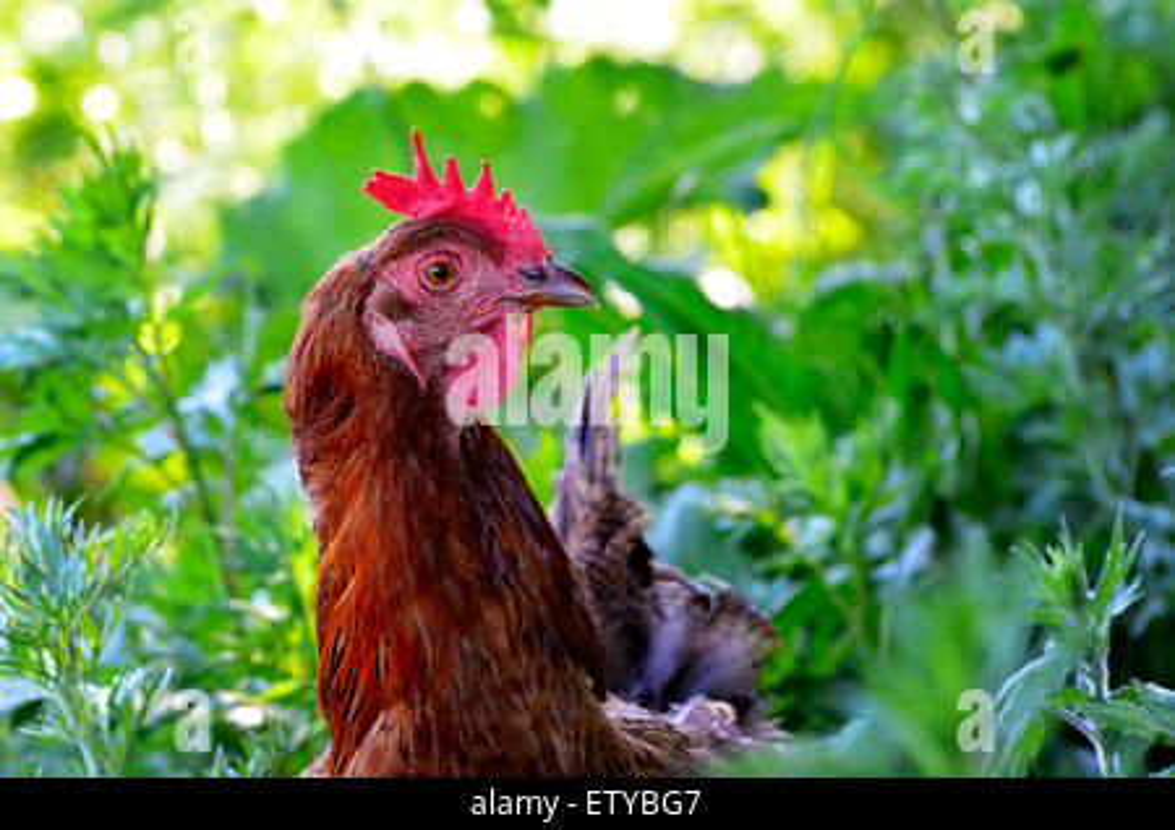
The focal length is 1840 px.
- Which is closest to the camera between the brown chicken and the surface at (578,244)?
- Of the surface at (578,244) and the brown chicken, the one nearer the lens is the brown chicken.
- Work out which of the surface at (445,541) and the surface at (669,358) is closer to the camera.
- Between the surface at (445,541) and the surface at (669,358), the one that comes first in depth is the surface at (445,541).
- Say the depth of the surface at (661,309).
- From where the picture was taken, the surface at (661,309) is about 0.779 metres away.
